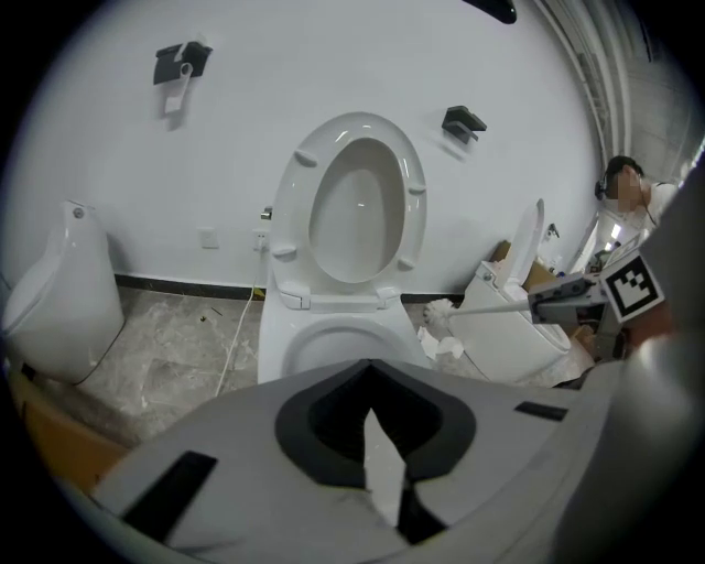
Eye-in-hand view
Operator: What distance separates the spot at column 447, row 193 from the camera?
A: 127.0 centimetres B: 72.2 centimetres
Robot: B
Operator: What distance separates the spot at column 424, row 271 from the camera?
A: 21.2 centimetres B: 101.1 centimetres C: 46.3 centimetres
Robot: B
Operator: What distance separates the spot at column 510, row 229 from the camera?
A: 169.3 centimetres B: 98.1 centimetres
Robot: B
